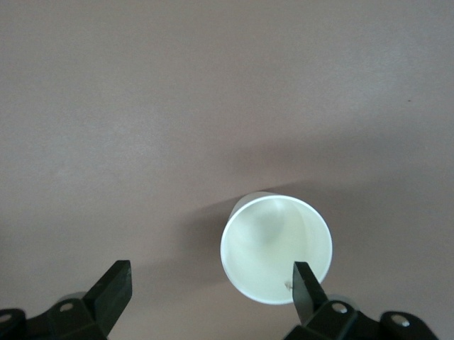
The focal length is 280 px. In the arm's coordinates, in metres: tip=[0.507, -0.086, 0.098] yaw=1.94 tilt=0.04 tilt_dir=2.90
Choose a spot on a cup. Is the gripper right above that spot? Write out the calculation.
Cup: pixel (273, 230)
Going straight down, the gripper lands at: (216, 230)
Offset right in the image ≈ 0.056 m
Offset up in the image ≈ 0.000 m
Image right, in the arm's axes = (cos(yaw), sin(yaw)) = (cos(1.94), sin(1.94)) = (-0.361, 0.933)
Image up, in the arm's axes = (-sin(yaw), cos(yaw)) = (-0.933, -0.361)
Move = offset right × image right + offset up × image up = 0.056 × (-0.361, 0.933) + 0.000 × (-0.933, -0.361) = (-0.020, 0.052) m
New position = tip + move = (0.507, -0.086) + (-0.020, 0.052) = (0.487, -0.034) m
Distance to move = √((-0.020)² + 0.052²) = 0.056 m
Lined up (within 0.02 m)? 0.056 ≥ 0.02, so no
